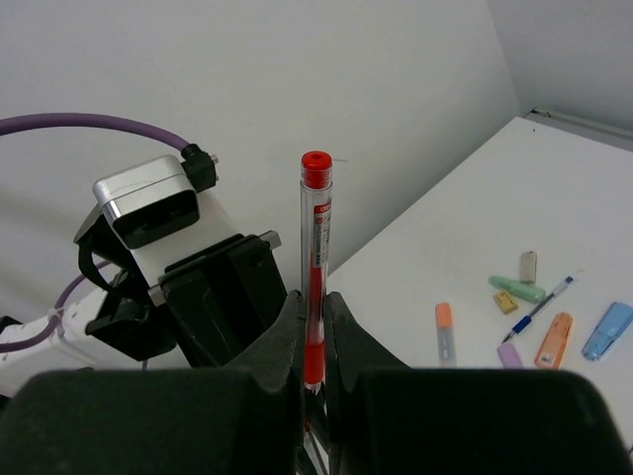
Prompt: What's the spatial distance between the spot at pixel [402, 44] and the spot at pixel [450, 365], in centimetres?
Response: approx. 59.3 cm

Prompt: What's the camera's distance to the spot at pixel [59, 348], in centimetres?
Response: approx. 35.2 cm

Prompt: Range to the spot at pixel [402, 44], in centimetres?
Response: approx. 74.8 cm

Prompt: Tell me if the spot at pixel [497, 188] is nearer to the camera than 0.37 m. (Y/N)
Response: N

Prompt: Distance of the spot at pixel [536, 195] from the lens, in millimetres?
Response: approx. 676 mm

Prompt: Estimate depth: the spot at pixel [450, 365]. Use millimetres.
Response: approx. 578 mm

